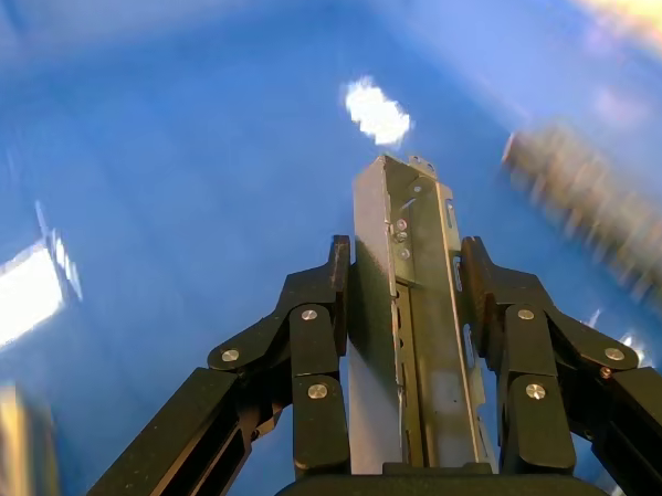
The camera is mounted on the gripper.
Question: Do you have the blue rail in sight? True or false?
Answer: false

